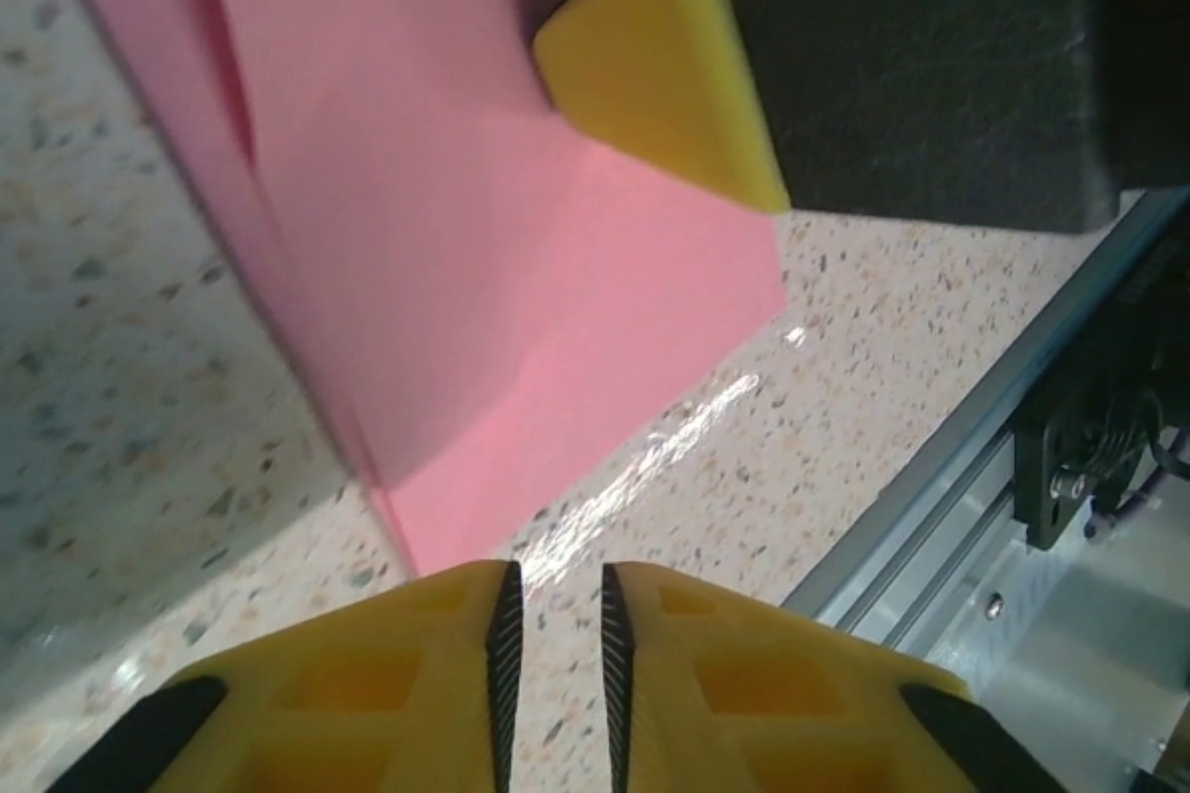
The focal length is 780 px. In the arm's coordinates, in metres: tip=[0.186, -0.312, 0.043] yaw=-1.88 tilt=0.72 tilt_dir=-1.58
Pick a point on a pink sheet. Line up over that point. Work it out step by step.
Pink sheet: at (492, 292)
Spot straight below the gripper: (424, 493)
Error right in the picture ≈ 0.013 m
Error up in the picture ≈ 0.029 m
Picture right, in the arm's axes = (cos(yaw), sin(yaw)) = (cos(-1.88), sin(-1.88)) = (-0.304, -0.953)
Picture up, in the arm's axes = (-sin(yaw), cos(yaw)) = (0.953, -0.304)
Move = error right * picture right + error up * picture up = 0.013 * (-0.304, -0.953) + 0.029 * (0.953, -0.304) = (0.024, -0.021) m
New position = tip + move = (0.186, -0.312) + (0.024, -0.021) = (0.210, -0.333) m
Distance to move = sqrt(0.024^2 + (-0.021)^2) = 0.032 m
Lined up already (within 0.02 m)? 0.032 >= 0.02, so no
